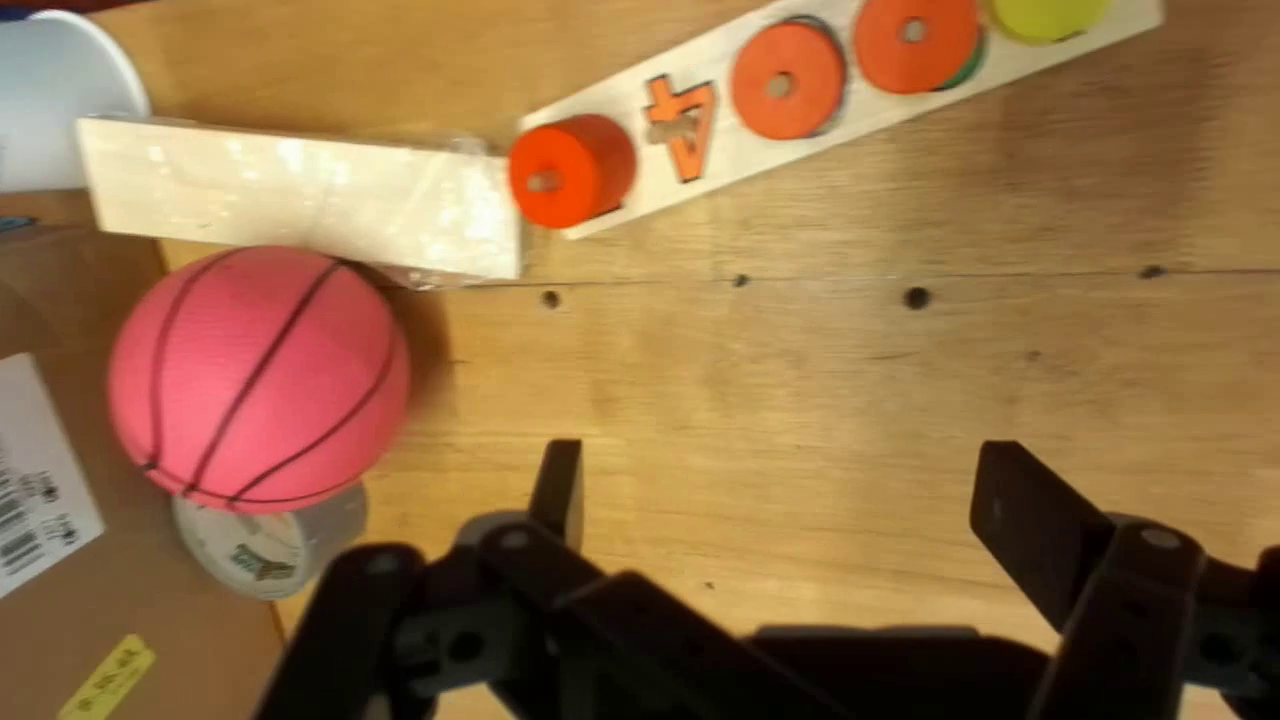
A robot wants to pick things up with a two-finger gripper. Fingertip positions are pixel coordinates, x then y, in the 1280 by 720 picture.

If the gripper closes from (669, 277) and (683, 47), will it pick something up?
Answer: No

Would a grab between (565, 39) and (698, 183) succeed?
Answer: No

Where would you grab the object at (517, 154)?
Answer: [[532, 92], [618, 233]]

